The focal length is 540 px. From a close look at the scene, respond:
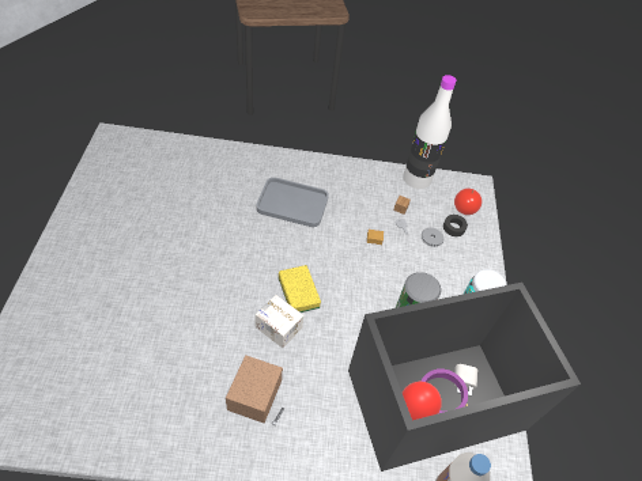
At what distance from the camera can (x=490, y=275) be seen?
105.4cm

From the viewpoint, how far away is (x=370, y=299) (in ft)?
3.824

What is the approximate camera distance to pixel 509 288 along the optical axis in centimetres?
94.3

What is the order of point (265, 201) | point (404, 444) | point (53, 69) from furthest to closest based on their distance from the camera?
point (53, 69)
point (265, 201)
point (404, 444)

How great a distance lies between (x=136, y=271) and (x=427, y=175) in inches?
28.54

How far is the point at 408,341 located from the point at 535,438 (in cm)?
94.3

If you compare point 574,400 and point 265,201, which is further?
point 574,400

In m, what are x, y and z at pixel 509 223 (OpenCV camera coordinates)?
(0.779, -0.071, 2.217)

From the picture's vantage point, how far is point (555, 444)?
64.94 inches

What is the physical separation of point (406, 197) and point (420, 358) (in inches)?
16.58

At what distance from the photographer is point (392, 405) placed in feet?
2.691

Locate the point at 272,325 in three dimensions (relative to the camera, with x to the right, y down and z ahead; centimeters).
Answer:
(-9.4, 16.5, 104.6)

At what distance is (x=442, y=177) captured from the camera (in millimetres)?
1422

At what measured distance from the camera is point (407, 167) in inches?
53.91

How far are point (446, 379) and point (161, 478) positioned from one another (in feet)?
1.832

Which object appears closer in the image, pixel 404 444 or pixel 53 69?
pixel 404 444

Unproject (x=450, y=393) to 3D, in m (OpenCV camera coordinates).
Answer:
(0.255, 0.300, 1.042)

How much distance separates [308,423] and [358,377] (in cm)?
12.6

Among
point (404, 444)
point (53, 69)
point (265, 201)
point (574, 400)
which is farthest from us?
point (53, 69)

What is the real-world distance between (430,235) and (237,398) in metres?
0.607

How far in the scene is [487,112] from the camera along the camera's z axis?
266.6 centimetres

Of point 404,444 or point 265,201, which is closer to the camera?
point 404,444

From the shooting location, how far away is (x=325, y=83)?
2.686 m
